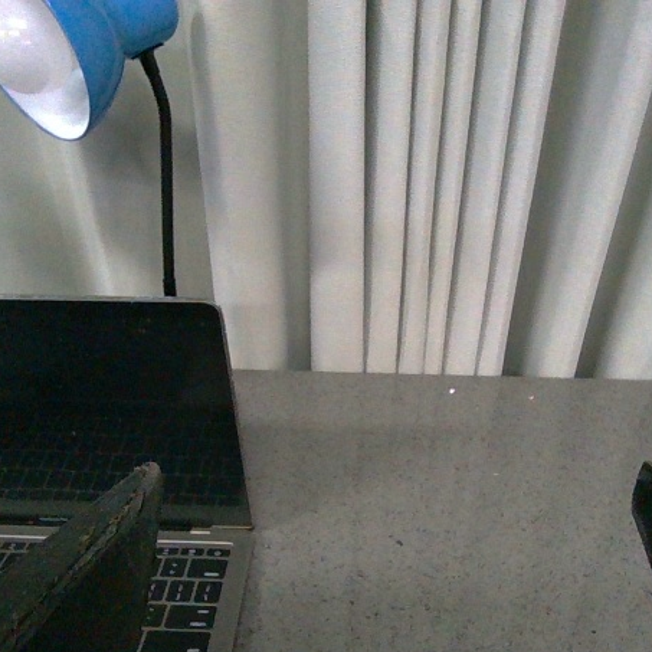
What left-right and up-down translation of the end effector aligns it with the blue lamp at (71, 49), leaving depth alone? Give it in cm. Answer in a sentence.
I'd say 17.5 centimeters to the left and 5.6 centimeters up.
would 20 centimeters of forward travel leave the gripper short of the blue lamp at (71, 49)
Answer yes or no.
yes
